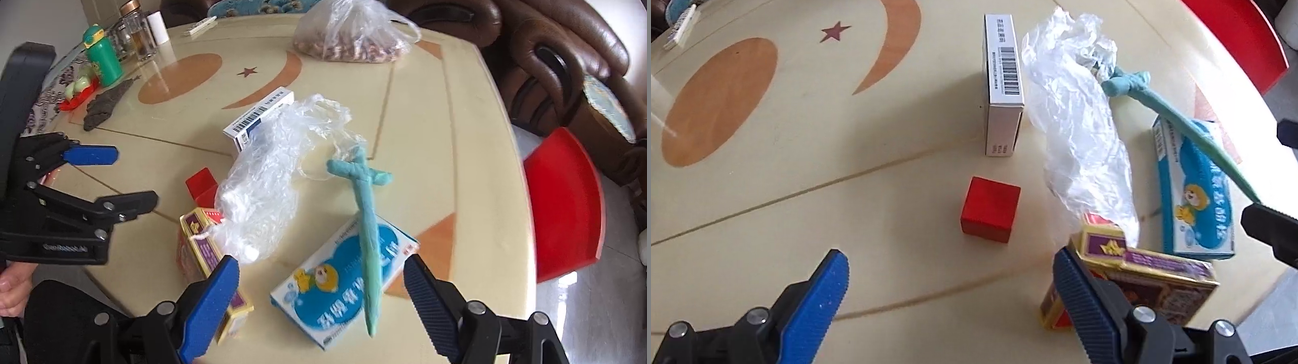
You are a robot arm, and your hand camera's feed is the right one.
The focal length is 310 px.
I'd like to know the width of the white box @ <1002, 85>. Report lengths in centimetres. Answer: About 1.9 cm
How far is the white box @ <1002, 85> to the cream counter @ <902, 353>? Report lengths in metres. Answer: About 0.174 m
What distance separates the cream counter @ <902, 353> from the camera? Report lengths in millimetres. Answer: About 170 mm
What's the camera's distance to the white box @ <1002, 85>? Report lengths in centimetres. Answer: About 17.2 cm
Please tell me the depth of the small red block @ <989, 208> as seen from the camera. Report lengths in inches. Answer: About 6.9 in
